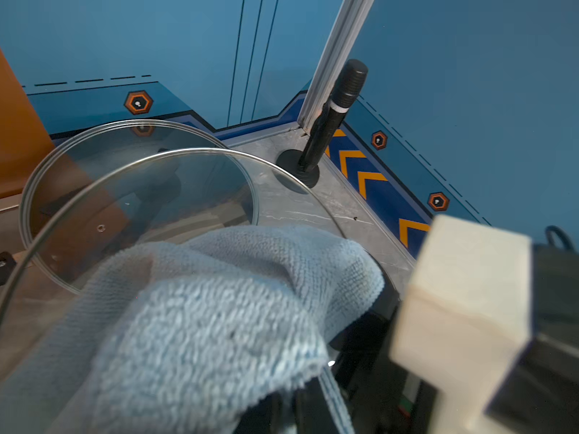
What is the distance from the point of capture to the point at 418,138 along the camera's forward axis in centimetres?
54.9

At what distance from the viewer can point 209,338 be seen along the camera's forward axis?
0.063 meters

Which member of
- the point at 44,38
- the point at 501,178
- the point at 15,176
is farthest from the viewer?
the point at 501,178

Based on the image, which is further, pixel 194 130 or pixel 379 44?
pixel 379 44

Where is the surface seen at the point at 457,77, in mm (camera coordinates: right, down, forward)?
(317, -247, 457)

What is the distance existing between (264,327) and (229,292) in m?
0.013

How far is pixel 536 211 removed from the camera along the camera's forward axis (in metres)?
0.444

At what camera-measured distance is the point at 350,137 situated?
684 mm

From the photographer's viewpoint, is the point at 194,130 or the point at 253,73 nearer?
the point at 194,130

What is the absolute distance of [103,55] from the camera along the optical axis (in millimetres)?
339

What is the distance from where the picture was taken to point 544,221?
0.441m

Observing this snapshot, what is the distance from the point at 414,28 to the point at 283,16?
26.0cm

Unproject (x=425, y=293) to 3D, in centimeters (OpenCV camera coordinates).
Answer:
(2.9, 1.5, 5.2)

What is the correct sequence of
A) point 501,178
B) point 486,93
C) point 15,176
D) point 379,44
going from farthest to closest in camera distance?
point 379,44, point 501,178, point 486,93, point 15,176

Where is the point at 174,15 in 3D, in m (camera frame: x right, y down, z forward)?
(-0.172, -0.283, 0.357)

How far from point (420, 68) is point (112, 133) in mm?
595

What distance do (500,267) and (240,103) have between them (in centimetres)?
59.6

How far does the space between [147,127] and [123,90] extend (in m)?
0.062

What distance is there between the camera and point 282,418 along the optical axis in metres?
0.061

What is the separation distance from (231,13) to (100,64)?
21.9 centimetres

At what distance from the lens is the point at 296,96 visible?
0.676 m

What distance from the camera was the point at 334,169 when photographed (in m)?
0.688

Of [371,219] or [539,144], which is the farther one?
[371,219]
